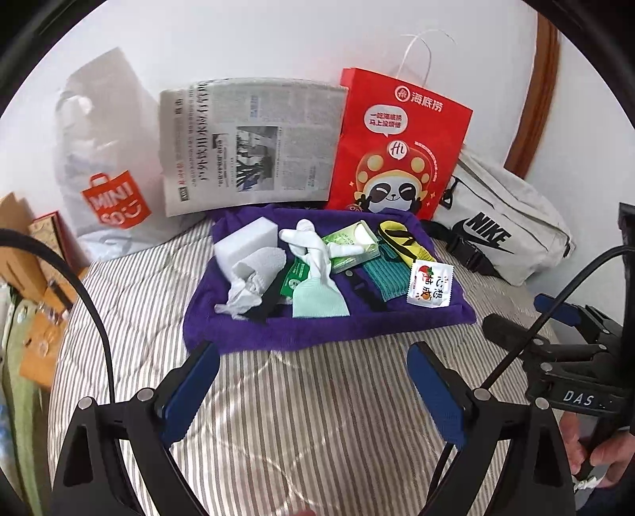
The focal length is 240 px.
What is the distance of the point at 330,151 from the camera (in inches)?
13.54

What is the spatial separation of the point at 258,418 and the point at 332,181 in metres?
0.36

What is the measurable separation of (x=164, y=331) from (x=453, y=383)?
0.30m

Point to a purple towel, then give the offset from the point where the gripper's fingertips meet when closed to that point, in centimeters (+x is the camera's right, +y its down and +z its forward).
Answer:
(318,334), offset (0.5, 2.9, 12.8)

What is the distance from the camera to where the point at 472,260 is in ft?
1.31

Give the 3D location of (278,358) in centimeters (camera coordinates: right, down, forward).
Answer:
(-3.8, 9.2, 25.8)

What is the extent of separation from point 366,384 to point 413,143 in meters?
0.37

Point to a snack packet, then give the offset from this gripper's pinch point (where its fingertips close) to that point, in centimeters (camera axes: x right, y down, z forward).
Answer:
[430,284], offset (16.2, -2.2, 18.1)

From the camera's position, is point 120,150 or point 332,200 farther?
point 332,200

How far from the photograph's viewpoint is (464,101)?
0.36 metres

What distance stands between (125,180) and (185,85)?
0.512 feet

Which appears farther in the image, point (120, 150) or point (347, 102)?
point (347, 102)

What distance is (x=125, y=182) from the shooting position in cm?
22.0

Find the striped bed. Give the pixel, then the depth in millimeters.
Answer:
(310, 417), 217 millimeters

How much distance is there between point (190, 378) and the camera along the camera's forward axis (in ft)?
0.26

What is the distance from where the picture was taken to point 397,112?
0.30 metres

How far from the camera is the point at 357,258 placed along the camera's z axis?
1.091 feet

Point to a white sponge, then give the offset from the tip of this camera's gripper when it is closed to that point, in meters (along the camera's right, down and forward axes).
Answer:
[246,240], offset (-0.078, -0.075, 0.145)

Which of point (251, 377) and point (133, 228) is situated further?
point (133, 228)

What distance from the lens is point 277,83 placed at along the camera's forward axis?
0.841 feet

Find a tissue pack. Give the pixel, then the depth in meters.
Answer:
[345, 262], 0.332 meters

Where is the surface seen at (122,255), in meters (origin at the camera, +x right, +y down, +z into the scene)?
(-0.318, -0.034, 0.315)

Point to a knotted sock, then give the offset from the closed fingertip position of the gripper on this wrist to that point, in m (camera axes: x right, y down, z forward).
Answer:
[316, 283], offset (0.004, -0.025, 0.161)
